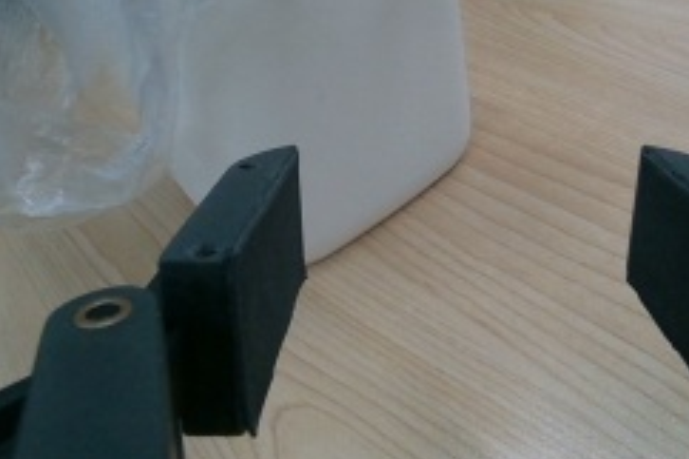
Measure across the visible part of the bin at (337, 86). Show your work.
Physical size: about 11.0 cm
Edges: (172, 172), (458, 14)
Size in pixels = sqrt((458 - 172)^2 + (172 - 14)^2) = 327 px
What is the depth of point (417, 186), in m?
0.231
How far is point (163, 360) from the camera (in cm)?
6.1
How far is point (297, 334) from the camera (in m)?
0.192
